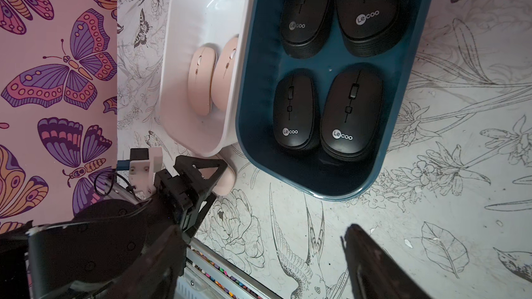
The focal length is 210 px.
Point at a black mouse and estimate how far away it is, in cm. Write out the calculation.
Position in the image: (353, 103)
Endpoints: (340, 159), (362, 68)
Size in the image = sqrt((362 - 340)^2 + (159 - 68)^2) = 94 px
Physical size ≈ 9.5 cm
Depth = focal length * physical size / size in the image = 210 * 9.5 / 94 = 21.2 cm
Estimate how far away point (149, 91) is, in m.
0.51
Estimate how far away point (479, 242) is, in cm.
19.3
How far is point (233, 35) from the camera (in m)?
0.35
